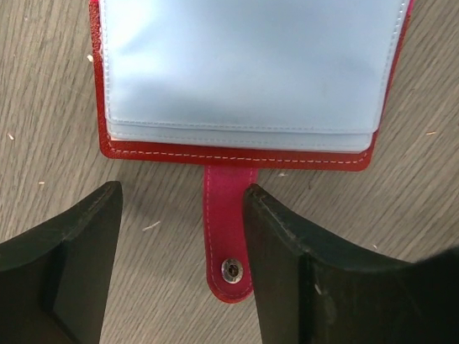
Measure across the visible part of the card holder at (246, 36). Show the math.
Real span ~ 9.7 cm
Opposite edges: (95, 53), (396, 53)
Span in the image = 396 - 95 = 301 px
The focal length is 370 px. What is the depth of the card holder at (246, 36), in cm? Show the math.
Distance = focal length * real span / span in the image = 370 * 9.7 / 301 = 11.9 cm
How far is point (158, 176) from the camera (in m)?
0.152
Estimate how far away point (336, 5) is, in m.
0.108
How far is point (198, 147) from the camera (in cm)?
13.2
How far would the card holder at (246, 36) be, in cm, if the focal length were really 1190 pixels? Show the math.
Distance = focal length * real span / span in the image = 1190 * 9.7 / 301 = 38.3 cm
